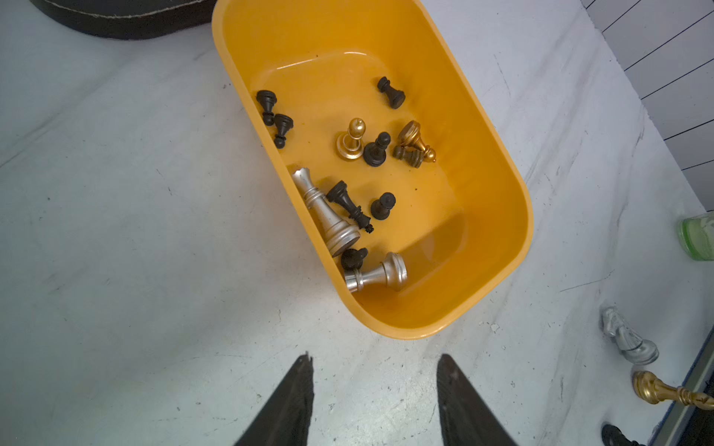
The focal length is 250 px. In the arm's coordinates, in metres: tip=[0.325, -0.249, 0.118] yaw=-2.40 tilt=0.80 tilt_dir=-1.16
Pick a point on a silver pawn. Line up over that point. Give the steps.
Silver pawn: at (381, 272)
Spot straight below the gripper: (323, 332)
Offset right in the picture ≈ 0.037 m
Offset up in the picture ≈ 0.041 m
Picture right, in the arm's axes = (cos(yaw), sin(yaw)) = (cos(-2.40), sin(-2.40)) = (-0.737, -0.675)
Picture up, in the arm's axes = (-sin(yaw), cos(yaw)) = (0.675, -0.737)
Move = offset right * picture right + offset up * picture up = 0.037 * (-0.737, -0.675) + 0.041 * (0.675, -0.737) = (0.000, -0.055) m
Target = tip + move = (0.325, -0.249) + (0.000, -0.055) = (0.325, -0.304) m
Distance to move = sqrt(0.000^2 + (-0.055)^2) = 0.055 m
Lined up already (within 0.02 m)? 0.055 >= 0.02, so no
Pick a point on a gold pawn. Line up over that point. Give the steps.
Gold pawn: at (351, 140)
Spot straight below the gripper: (323, 332)
Offset right in the picture ≈ 0.013 m
Offset up in the picture ≈ 0.140 m
Picture right, in the arm's axes = (cos(yaw), sin(yaw)) = (cos(-2.40), sin(-2.40)) = (-0.737, -0.675)
Picture up, in the arm's axes = (-sin(yaw), cos(yaw)) = (0.675, -0.737)
Move = offset right * picture right + offset up * picture up = 0.013 * (-0.737, -0.675) + 0.140 * (0.675, -0.737) = (0.085, -0.112) m
Target = tip + move = (0.325, -0.249) + (0.085, -0.112) = (0.410, -0.361) m
Distance to move = sqrt(0.085^2 + (-0.112)^2) = 0.141 m
Lined up already (within 0.02 m)? 0.141 >= 0.02, so no
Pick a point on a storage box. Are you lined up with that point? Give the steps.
Storage box: at (491, 201)
Spot straight below the gripper: (323, 332)
Offset right in the picture ≈ 0.133 m
Offset up in the picture ≈ 0.098 m
Picture right, in the arm's axes = (cos(yaw), sin(yaw)) = (cos(-2.40), sin(-2.40)) = (-0.737, -0.675)
Picture up, in the arm's axes = (-sin(yaw), cos(yaw)) = (0.675, -0.737)
Move = offset right * picture right + offset up * picture up = 0.133 * (-0.737, -0.675) + 0.098 * (0.675, -0.737) = (-0.032, -0.162) m
Target = tip + move = (0.325, -0.249) + (-0.032, -0.162) = (0.293, -0.411) m
Distance to move = sqrt((-0.032)^2 + (-0.162)^2) = 0.165 m
Lined up (within 0.02 m)? 0.165 >= 0.02, so no
